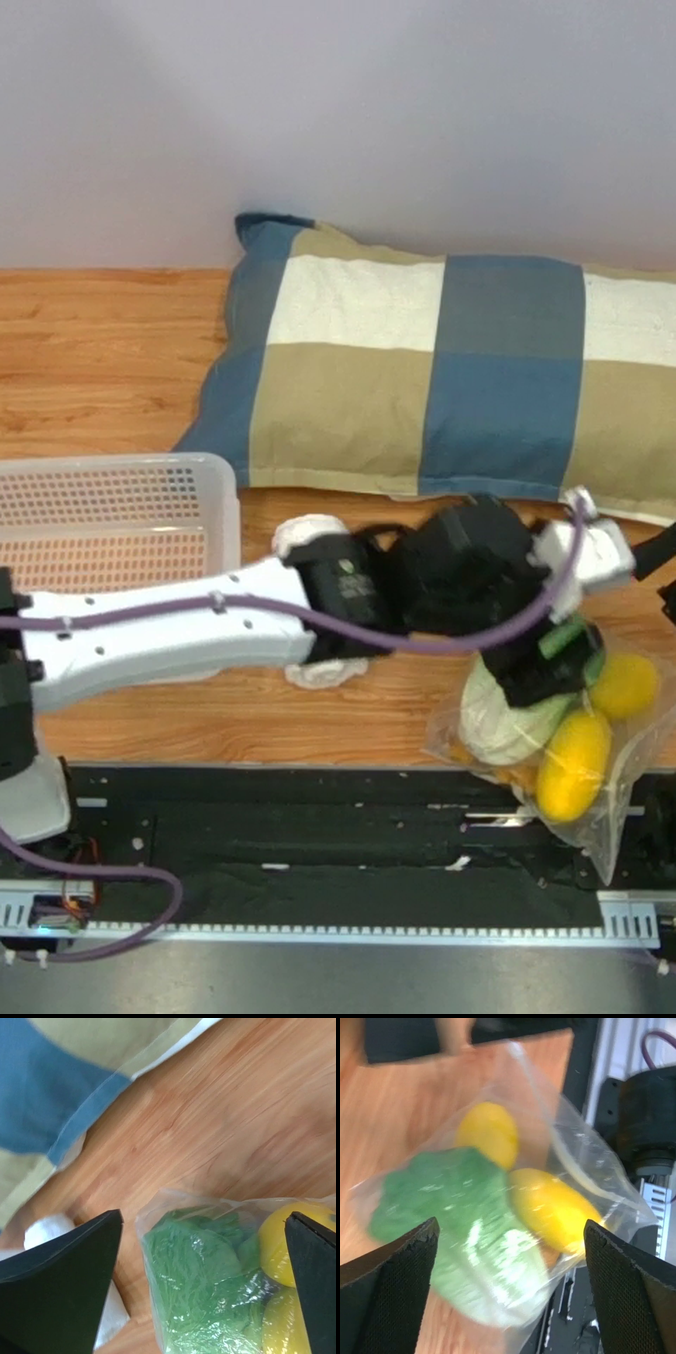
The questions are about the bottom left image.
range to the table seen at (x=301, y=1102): 10 inches.
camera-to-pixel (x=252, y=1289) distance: 9 inches.
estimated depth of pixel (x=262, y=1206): 11 inches.
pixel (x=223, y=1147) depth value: 12 inches.
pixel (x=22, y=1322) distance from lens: 3 inches.
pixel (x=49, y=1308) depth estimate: 3 inches.
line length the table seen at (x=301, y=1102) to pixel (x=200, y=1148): 4 inches.
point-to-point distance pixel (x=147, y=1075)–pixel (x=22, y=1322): 13 inches.
